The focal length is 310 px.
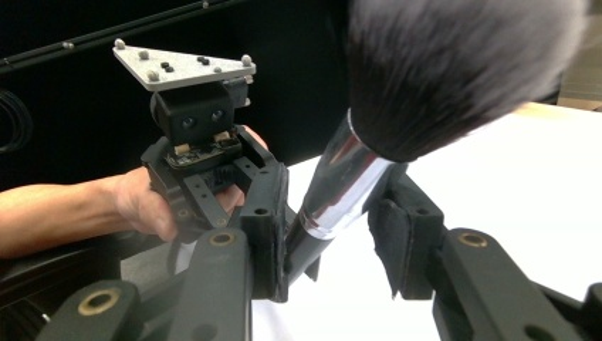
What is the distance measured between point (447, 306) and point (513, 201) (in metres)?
0.275

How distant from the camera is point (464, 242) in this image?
0.229 ft

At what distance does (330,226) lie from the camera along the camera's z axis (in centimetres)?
9.9

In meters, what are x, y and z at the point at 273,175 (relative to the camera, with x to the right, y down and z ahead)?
(-0.009, 0.002, 0.105)

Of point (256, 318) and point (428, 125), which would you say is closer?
point (428, 125)

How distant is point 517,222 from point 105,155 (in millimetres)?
1128

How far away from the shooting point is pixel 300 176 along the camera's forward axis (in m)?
0.465

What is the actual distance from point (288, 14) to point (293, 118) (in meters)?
0.348

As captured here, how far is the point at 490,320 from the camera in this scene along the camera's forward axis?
0.163 ft

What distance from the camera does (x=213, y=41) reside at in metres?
1.044

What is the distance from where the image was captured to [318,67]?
3.533 ft

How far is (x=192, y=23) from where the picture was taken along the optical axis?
1011mm

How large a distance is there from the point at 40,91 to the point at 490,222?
1.183m

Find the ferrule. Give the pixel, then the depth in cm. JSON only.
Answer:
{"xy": [341, 188], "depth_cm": 8.4}

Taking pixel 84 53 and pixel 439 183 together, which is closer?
pixel 439 183

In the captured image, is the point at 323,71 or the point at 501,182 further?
the point at 323,71

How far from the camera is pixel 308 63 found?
1071mm

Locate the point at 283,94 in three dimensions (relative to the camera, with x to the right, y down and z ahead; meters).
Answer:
(-0.061, -0.269, 1.101)
